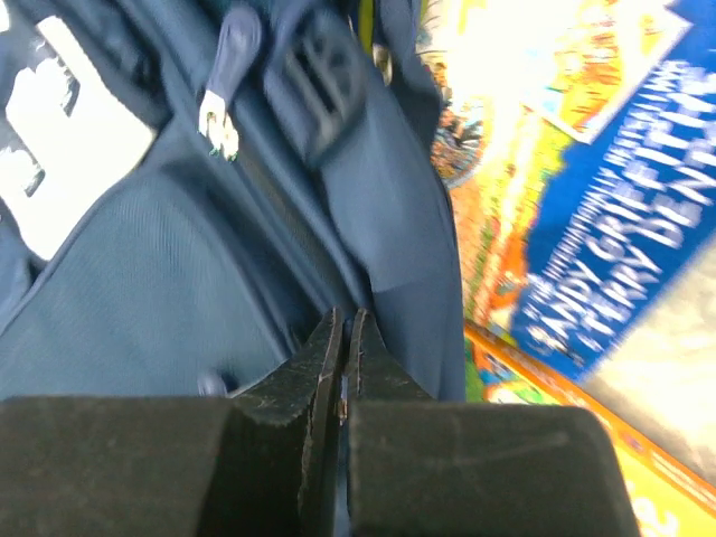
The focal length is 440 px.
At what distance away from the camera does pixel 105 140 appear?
18.0 centimetres

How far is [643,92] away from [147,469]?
168 mm

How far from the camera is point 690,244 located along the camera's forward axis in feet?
0.49

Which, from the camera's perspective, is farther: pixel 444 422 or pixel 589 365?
pixel 589 365

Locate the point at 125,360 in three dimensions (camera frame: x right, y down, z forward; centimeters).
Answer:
(-11.0, 4.3, 19.8)

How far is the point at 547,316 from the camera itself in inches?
7.27

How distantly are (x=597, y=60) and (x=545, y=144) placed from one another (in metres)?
0.03

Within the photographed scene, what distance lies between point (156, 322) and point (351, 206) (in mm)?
98

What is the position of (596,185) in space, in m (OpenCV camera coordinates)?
(0.083, -0.029, 0.158)

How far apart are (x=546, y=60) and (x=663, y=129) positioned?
4.4 centimetres

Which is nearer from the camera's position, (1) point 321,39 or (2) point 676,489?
(1) point 321,39

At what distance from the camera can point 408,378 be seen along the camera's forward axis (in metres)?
0.09

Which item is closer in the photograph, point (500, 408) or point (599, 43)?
point (500, 408)

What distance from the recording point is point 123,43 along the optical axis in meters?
0.17

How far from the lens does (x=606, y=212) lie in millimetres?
159

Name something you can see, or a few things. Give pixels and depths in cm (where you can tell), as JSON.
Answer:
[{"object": "blue book", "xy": [627, 224], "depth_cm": 15.8}, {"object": "strap buckle", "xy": [319, 78], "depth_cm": 15.2}, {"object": "white cord", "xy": [218, 112]}]

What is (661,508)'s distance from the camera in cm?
18.0

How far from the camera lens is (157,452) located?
0.103ft
